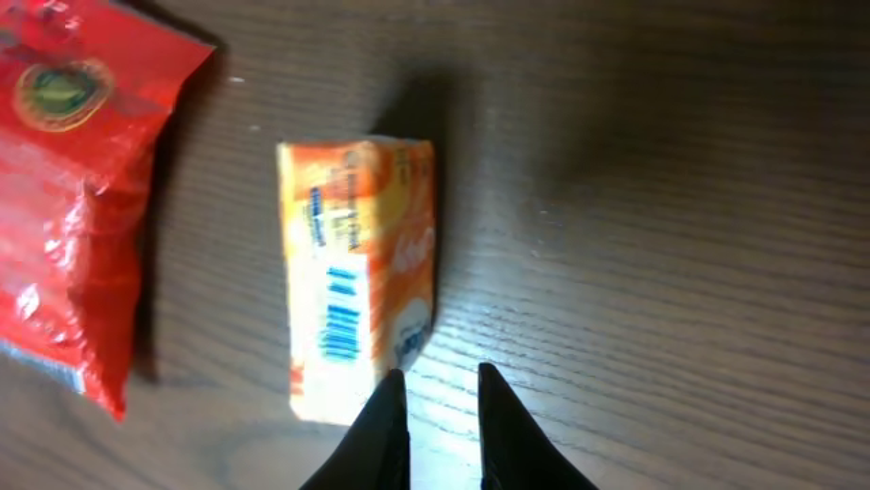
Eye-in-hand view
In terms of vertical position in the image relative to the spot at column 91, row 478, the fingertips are further up.
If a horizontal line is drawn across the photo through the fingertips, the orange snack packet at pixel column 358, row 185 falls above it.
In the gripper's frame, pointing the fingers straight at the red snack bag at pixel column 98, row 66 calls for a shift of 11.4 cm left and 6.4 cm up.
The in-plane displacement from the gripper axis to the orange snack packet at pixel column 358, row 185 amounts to 1.7 cm left and 4.1 cm up.
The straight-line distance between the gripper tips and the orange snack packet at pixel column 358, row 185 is 5.1 cm.
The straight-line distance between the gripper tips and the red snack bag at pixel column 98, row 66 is 15.7 cm.
